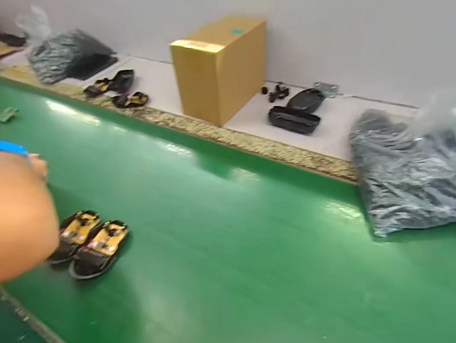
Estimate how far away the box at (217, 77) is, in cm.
62.3
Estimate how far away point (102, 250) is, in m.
0.391
